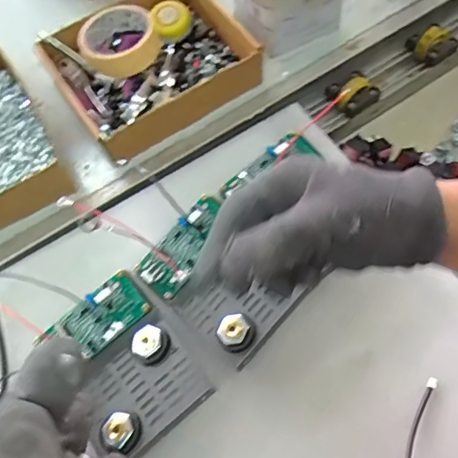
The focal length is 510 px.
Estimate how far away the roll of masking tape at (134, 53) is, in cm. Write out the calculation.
Opposite edges: (77, 41), (160, 41)
True size ~ 10.2 cm
Apparent size = 160 - 77 = 83 px
Depth = focal length * true size / apparent size = 510 * 10.2 / 83 = 62.7 cm
